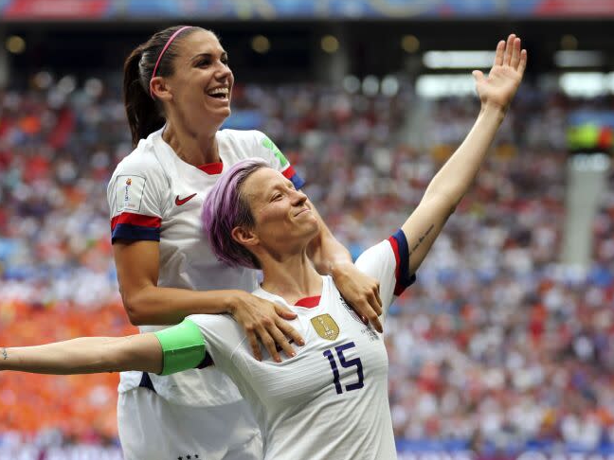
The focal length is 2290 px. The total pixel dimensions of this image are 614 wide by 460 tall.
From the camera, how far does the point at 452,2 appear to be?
57.2 meters

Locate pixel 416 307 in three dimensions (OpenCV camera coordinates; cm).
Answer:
(199, 140, 4157)

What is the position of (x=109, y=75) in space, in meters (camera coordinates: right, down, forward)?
(-5.32, -4.18, 61.70)

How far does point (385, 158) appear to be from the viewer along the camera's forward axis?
2066 inches

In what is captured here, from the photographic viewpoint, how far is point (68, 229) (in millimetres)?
46509

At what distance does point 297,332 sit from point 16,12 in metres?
51.8

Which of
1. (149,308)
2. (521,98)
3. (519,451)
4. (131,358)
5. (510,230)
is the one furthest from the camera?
(521,98)

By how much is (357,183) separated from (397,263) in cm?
4200

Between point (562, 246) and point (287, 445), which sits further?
point (562, 246)

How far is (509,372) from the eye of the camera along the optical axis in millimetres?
38797

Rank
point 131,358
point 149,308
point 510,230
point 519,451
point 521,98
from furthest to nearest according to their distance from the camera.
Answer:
point 521,98 > point 510,230 > point 519,451 > point 149,308 > point 131,358

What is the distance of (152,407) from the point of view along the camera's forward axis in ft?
30.8

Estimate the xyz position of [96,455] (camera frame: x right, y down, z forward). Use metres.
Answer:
(-3.55, 3.81, 38.54)

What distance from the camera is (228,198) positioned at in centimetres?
772

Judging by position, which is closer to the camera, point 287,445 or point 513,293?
point 287,445

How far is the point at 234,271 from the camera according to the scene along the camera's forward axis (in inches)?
364

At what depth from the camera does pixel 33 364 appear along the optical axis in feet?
22.6

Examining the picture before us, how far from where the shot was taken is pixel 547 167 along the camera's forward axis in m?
52.9

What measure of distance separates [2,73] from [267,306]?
5599 cm

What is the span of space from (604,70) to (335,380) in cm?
5740

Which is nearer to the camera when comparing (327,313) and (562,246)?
(327,313)

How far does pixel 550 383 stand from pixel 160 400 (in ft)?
96.5

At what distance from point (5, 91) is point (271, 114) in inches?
299
